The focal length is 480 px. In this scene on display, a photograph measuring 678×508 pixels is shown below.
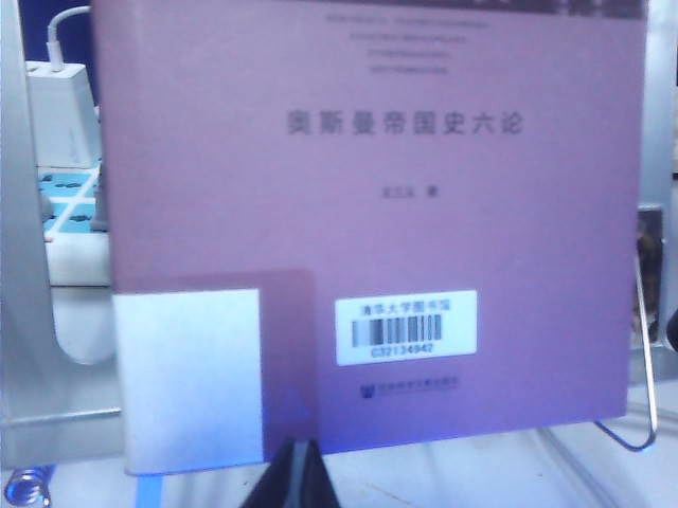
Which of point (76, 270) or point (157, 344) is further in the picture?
point (76, 270)

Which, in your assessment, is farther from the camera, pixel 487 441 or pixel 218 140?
pixel 487 441

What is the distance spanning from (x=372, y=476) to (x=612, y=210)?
0.167m

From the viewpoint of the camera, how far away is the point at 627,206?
0.146 meters

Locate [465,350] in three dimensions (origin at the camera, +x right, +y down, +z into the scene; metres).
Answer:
(0.034, 0.028, 0.140)

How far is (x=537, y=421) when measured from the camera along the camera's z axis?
149 millimetres

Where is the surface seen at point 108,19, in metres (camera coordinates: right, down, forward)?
(-0.054, -0.054, 0.110)

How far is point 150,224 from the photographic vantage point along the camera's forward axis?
0.119 metres

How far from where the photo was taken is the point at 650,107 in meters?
0.190

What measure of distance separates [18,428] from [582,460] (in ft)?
0.781

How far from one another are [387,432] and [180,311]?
6.7cm

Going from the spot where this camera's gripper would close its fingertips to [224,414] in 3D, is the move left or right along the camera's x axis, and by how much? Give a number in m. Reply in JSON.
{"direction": "left", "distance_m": 0.024}

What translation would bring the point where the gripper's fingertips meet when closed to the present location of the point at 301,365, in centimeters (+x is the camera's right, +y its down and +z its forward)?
(-0.3, -0.8, 3.5)

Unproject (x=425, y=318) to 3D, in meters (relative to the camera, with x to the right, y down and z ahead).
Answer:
(0.022, 0.018, 0.135)

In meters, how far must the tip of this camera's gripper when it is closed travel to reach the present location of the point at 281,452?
0.008

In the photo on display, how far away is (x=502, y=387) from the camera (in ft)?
0.473

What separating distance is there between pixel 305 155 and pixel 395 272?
4.0cm

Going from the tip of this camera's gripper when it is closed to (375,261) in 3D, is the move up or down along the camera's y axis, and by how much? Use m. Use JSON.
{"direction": "up", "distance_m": 0.036}

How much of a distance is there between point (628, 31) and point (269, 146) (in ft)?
0.346

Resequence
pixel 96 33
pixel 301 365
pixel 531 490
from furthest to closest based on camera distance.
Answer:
pixel 531 490 → pixel 301 365 → pixel 96 33

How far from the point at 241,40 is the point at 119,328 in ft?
0.252

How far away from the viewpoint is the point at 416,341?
0.446ft

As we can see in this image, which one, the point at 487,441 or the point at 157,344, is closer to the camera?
the point at 157,344

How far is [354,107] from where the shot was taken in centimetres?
12.1

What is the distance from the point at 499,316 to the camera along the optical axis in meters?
0.141

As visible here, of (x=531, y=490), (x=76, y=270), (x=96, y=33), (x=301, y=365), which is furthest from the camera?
(x=76, y=270)

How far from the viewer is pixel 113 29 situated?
0.110 m
